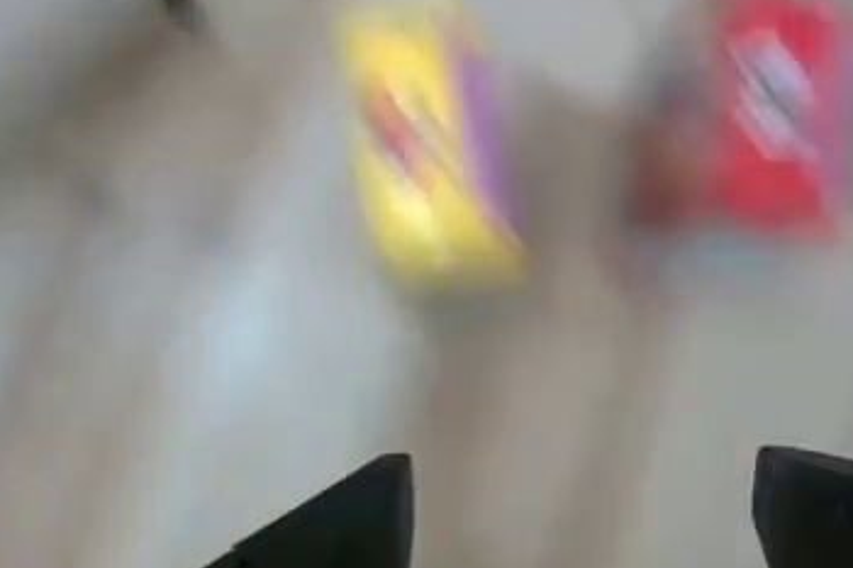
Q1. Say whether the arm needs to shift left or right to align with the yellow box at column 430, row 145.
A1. Left, as far as I can tell.

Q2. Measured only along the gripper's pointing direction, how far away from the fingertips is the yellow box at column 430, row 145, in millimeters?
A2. 132 mm ahead.

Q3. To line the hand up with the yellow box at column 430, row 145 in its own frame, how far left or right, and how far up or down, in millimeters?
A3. You'd move 33 mm to the left and 34 mm up.

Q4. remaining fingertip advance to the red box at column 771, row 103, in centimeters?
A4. That'd be 14.7 cm.

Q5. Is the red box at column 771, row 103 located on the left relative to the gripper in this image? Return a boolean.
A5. false

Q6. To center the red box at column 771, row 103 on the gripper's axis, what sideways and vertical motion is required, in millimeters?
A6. Aligning the claw with the red box at column 771, row 103 in the end effector's frame takes 66 mm to the right and 45 mm up.

